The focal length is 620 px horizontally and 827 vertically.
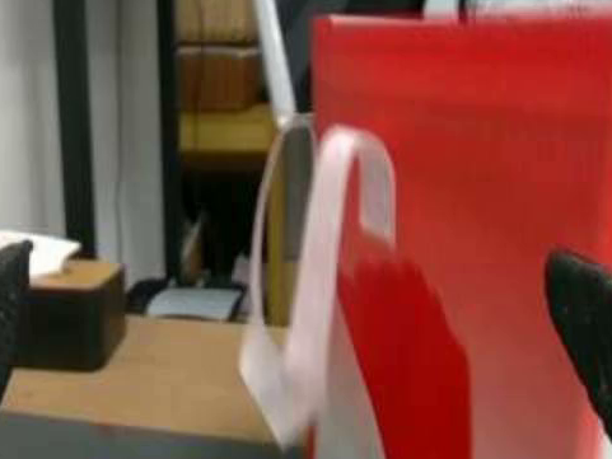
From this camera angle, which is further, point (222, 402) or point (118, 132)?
point (118, 132)

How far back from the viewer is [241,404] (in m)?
0.631

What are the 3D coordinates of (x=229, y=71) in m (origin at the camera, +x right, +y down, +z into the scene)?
(-0.290, -0.435, 2.269)

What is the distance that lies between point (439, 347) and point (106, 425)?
1.418 ft

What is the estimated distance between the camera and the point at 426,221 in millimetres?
248

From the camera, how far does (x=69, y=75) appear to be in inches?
36.60

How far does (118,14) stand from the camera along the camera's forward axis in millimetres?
1331

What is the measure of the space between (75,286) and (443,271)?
0.525 metres

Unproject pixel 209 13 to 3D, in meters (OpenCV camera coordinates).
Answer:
(-0.356, -0.585, 2.211)

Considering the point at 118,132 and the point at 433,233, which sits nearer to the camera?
the point at 433,233

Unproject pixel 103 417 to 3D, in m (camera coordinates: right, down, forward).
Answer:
(-0.203, 0.142, 0.594)

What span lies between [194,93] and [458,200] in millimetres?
2122

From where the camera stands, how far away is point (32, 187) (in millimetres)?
999

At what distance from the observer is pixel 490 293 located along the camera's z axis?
0.219m

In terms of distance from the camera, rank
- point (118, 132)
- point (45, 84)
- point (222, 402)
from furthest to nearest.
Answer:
point (118, 132), point (45, 84), point (222, 402)

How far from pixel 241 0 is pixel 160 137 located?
87.3cm

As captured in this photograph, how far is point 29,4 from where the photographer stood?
38.28 inches

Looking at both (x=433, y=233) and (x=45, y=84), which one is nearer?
(x=433, y=233)

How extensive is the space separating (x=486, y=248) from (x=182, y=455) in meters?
0.399

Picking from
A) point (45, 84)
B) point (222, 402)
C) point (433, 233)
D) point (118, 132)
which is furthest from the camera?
point (118, 132)

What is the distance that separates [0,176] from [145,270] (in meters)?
0.607

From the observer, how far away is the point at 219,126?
2256 mm

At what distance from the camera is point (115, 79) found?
1.309 m
